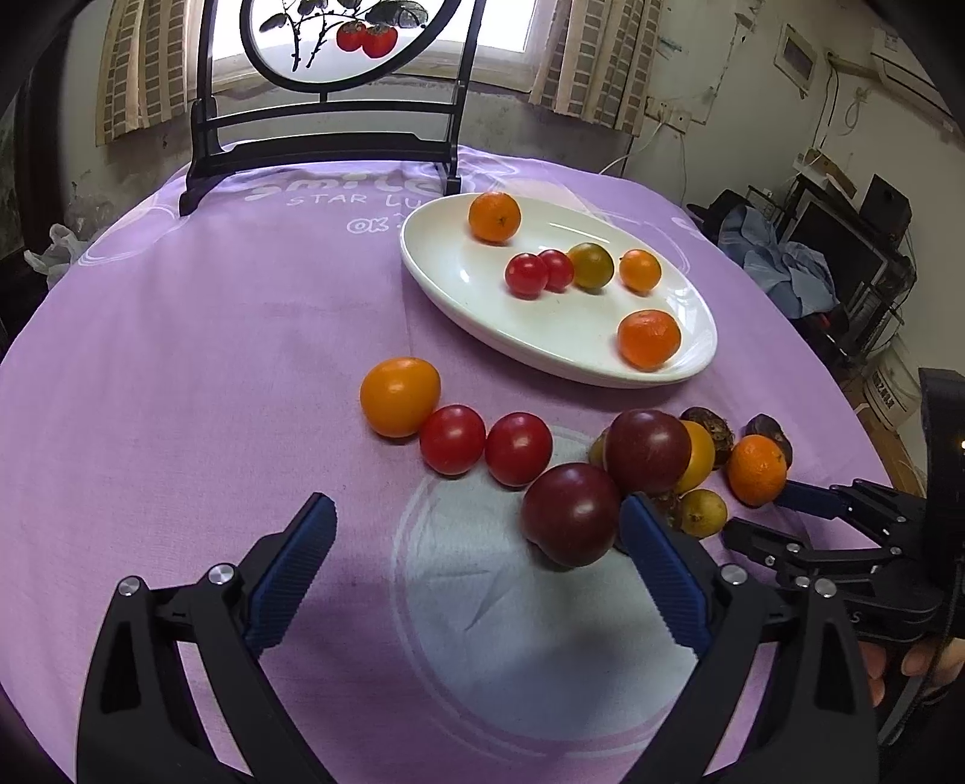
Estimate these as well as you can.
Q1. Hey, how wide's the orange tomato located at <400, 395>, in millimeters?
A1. 36 mm.

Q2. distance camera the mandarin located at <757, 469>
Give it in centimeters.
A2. 16.5 cm.

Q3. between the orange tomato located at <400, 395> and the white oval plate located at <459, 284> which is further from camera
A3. The white oval plate.

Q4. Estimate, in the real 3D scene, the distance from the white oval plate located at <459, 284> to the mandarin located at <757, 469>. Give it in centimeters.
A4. 23.0 cm.

